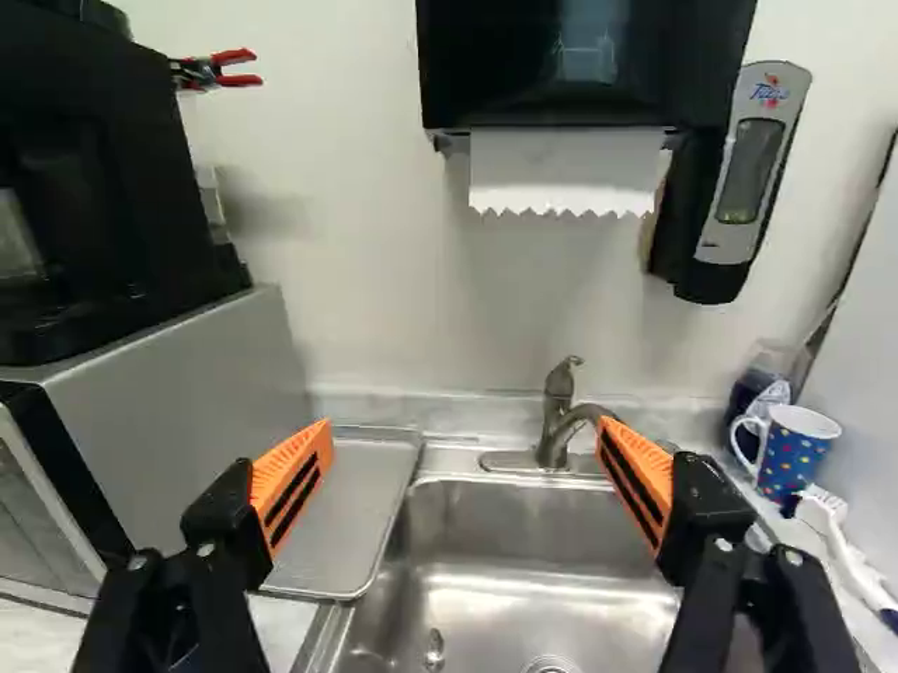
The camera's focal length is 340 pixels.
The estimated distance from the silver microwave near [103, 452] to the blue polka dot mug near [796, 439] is 84.7 cm.
